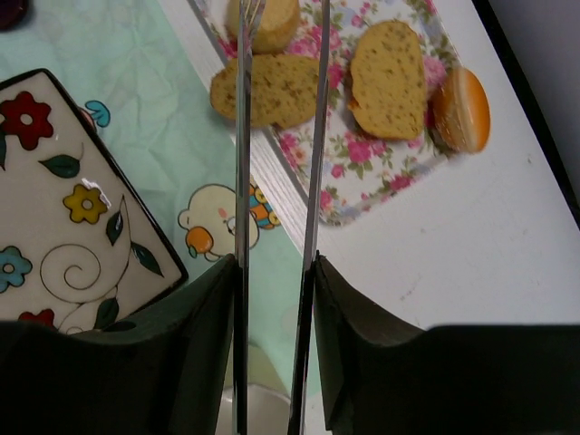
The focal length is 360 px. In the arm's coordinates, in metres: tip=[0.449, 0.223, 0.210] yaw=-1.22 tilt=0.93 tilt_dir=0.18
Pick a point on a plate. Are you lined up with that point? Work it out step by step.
Plate: pixel (87, 256)
Where the gripper would land if lowered vertically: (238, 245)
Offset right in the picture ≈ -0.129 m
Offset up in the picture ≈ -0.009 m
Picture right, in the arm's axes = (cos(yaw), sin(yaw)) = (cos(-1.22), sin(-1.22)) = (0.344, -0.939)
Picture up, in the arm's axes = (-sin(yaw), cos(yaw)) = (0.939, 0.344)
Move = offset right × picture right + offset up × picture up = -0.129 × (0.344, -0.939) + (-0.009) × (0.939, 0.344) = (-0.053, 0.118) m
Goal = tip + move = (0.449, 0.223) + (-0.053, 0.118) = (0.396, 0.341) m
Length of the move = √((-0.053)² + 0.118²) = 0.129 m
Lined up (within 0.02 m)? 0.129 ≥ 0.02, so no
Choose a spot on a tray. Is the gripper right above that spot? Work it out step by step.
Tray: pixel (367, 169)
Where the gripper would land if lowered vertically: (238, 245)
Offset right in the picture ≈ 0.128 m
Offset up in the picture ≈ 0.076 m
Picture right, in the arm's axes = (cos(yaw), sin(yaw)) = (cos(-1.22), sin(-1.22)) = (0.344, -0.939)
Picture up, in the arm's axes = (-sin(yaw), cos(yaw)) = (0.939, 0.344)
Move = offset right × picture right + offset up × picture up = 0.128 × (0.344, -0.939) + 0.076 × (0.939, 0.344) = (0.115, -0.094) m
Goal = tip + move = (0.449, 0.223) + (0.115, -0.094) = (0.564, 0.129) m
Length of the move = √(0.115² + (-0.094)²) = 0.149 m
Lined up (within 0.02 m)? 0.149 ≥ 0.02, so no
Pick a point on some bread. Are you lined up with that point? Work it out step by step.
Bread: pixel (387, 104)
Where the gripper would land if lowered vertically: (238, 245)
Offset right in the picture ≈ 0.135 m
Offset up in the picture ≈ 0.134 m
Picture right, in the arm's axes = (cos(yaw), sin(yaw)) = (cos(-1.22), sin(-1.22)) = (0.344, -0.939)
Picture up, in the arm's axes = (-sin(yaw), cos(yaw)) = (0.939, 0.344)
Move = offset right × picture right + offset up × picture up = 0.135 × (0.344, -0.939) + 0.134 × (0.939, 0.344) = (0.172, -0.081) m
Goal = tip + move = (0.449, 0.223) + (0.172, -0.081) = (0.621, 0.142) m
Length of the move = √(0.172² + (-0.081)²) = 0.190 m
Lined up (within 0.02 m)? 0.190 ≥ 0.02, so no
